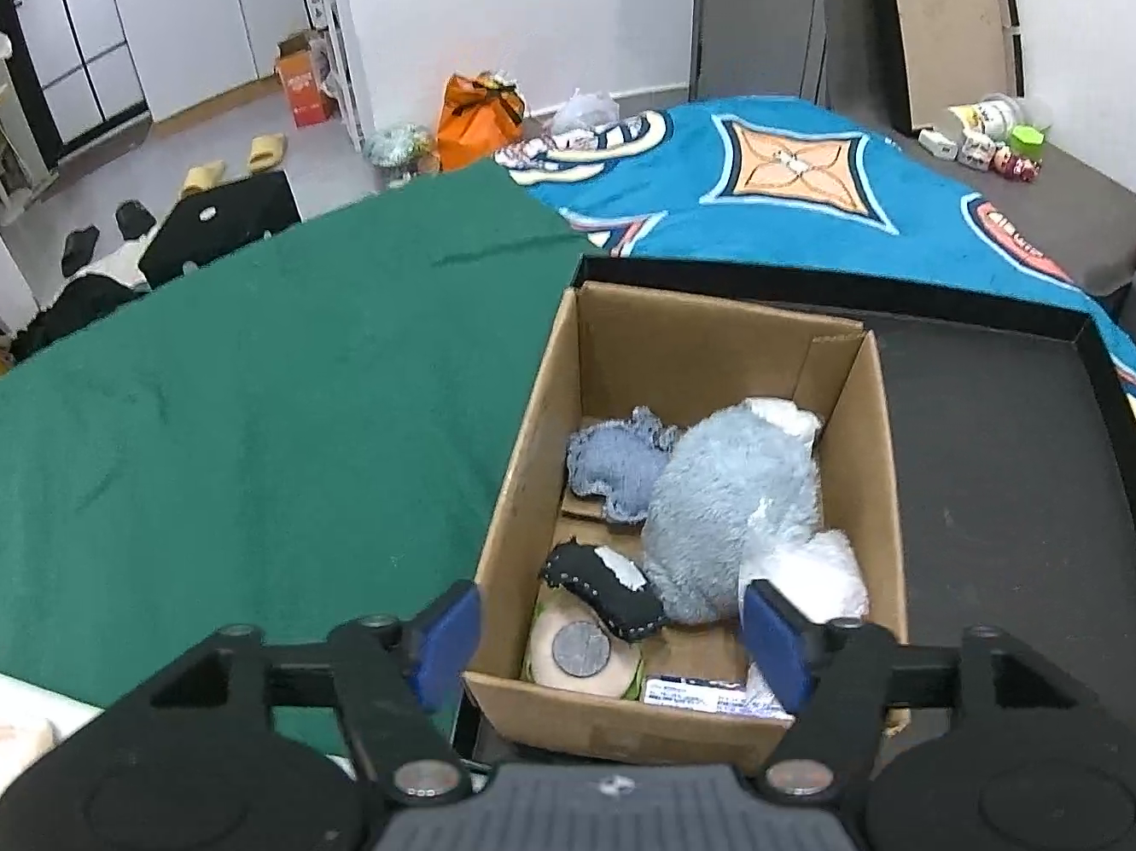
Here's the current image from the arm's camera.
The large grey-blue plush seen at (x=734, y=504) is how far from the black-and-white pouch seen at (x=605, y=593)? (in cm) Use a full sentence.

The direct distance between the black-and-white pouch seen at (x=605, y=593) and the large grey-blue plush seen at (x=734, y=504) works out to 6.2 centimeters.

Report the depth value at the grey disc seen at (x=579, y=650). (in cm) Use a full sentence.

The camera sees the grey disc seen at (x=579, y=650) at a depth of 25.4 centimeters.

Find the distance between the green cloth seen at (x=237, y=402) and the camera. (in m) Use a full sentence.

From the viewpoint of this photo, the green cloth seen at (x=237, y=402) is 0.417 meters away.

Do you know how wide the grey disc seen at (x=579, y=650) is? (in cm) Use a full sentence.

Measured across, the grey disc seen at (x=579, y=650) comes to 2.5 centimeters.

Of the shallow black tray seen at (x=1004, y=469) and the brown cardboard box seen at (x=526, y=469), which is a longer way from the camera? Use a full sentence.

Depth comparison of the shallow black tray seen at (x=1004, y=469) and the brown cardboard box seen at (x=526, y=469): the farther is the shallow black tray.

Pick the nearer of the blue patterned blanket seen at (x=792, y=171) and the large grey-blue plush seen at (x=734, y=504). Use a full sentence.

From the camera's viewpoint, the closer of the blue patterned blanket seen at (x=792, y=171) and the large grey-blue plush seen at (x=734, y=504) is the large grey-blue plush.

